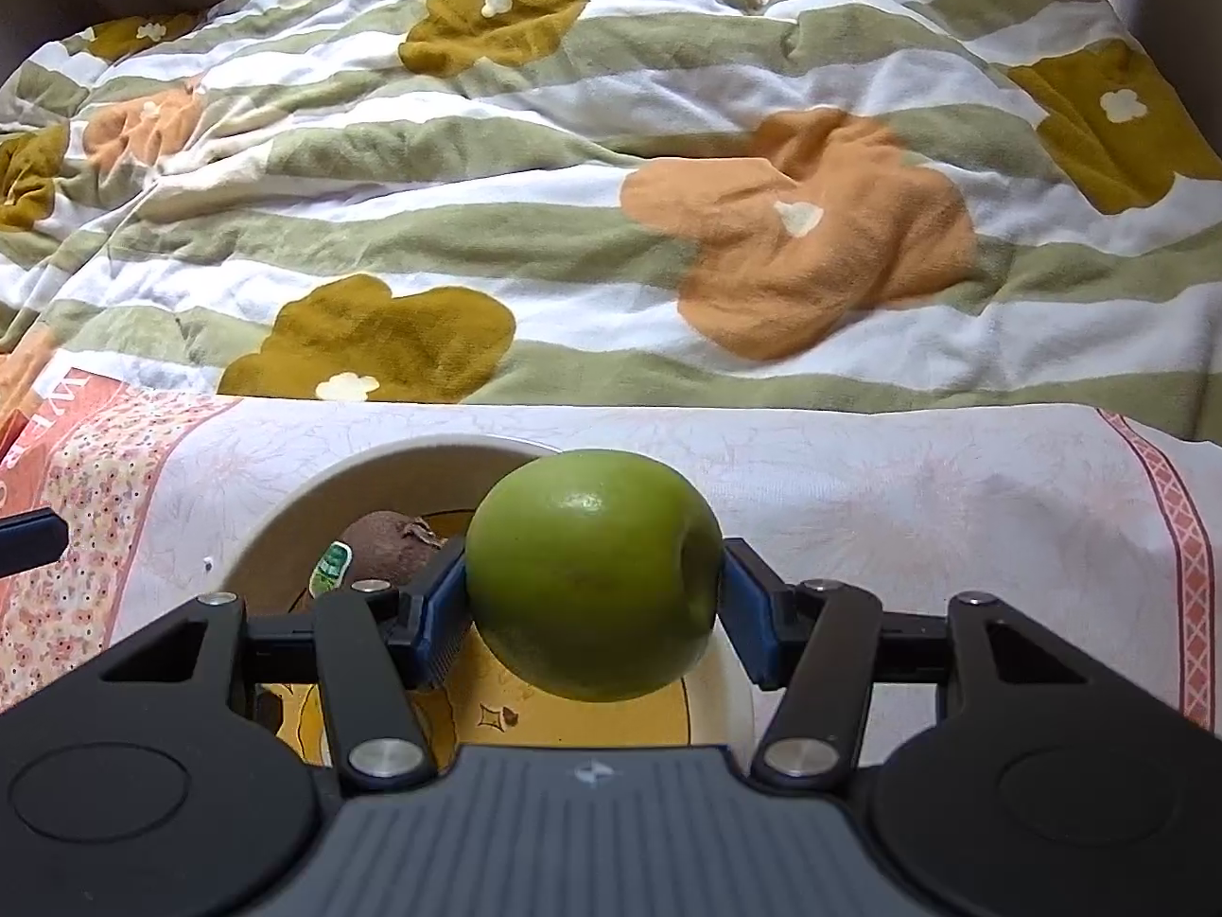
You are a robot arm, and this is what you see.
Operator: For the green apple near (593, 554), is its width over 84 mm? True or false?
Robot: False
Operator: I want to know how far the green apple near (593, 554) is from the camera.
Robot: About 111 mm
